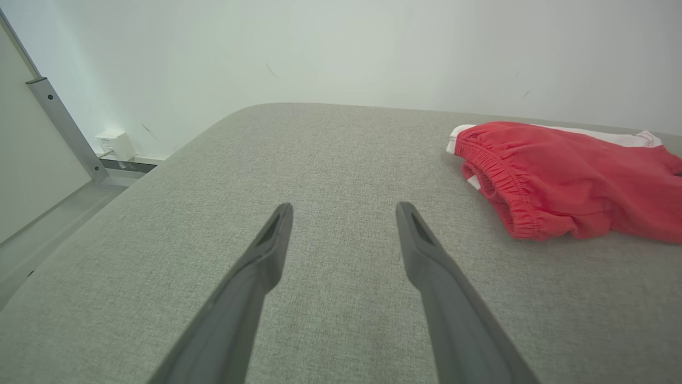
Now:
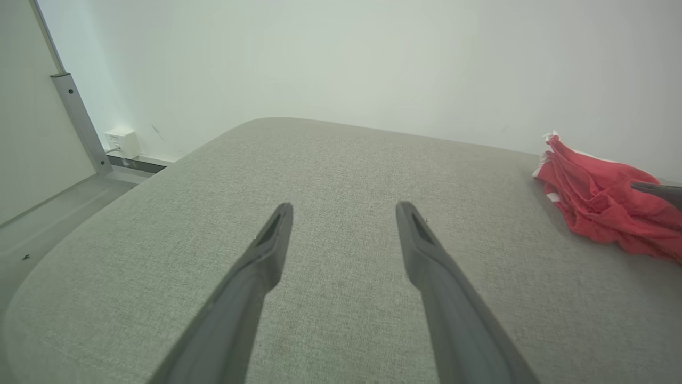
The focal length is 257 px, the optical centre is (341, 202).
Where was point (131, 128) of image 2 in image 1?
[121, 129]
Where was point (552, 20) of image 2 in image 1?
out of view
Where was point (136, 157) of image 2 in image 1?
[132, 158]
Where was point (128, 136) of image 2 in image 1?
[119, 138]
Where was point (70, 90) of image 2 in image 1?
[50, 96]
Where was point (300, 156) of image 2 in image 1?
[292, 148]
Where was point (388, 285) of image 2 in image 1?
[405, 314]
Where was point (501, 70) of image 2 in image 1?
[519, 24]
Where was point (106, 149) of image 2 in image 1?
[99, 153]
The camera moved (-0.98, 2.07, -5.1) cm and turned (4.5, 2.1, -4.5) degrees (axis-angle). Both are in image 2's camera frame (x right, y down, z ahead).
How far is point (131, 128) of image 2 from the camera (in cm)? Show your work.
Match in image 1: (121, 129)
Lens distortion: too large to triangulate
Depth by eye ≈ 87.6 cm
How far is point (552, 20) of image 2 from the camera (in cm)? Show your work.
Match in image 1: out of view, so can't triangulate
Depth by eye ≈ 49.5 cm
